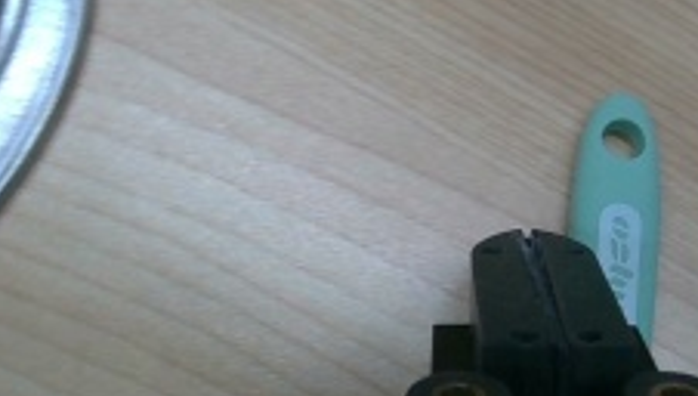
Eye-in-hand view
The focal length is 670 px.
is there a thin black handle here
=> No
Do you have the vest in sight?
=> No
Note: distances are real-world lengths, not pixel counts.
Calculate the distance from pixel column 409, row 369 to pixel column 684, row 298. Round it.
=> 0.05 m
How much distance separates the camera from pixel column 662, row 174? Round it.
=> 0.11 m
Where in the image do you see the teal utensil handle, and how far from the camera (in metres)? Not visible? Then just say "skip".
=> column 619, row 224, 0.11 m
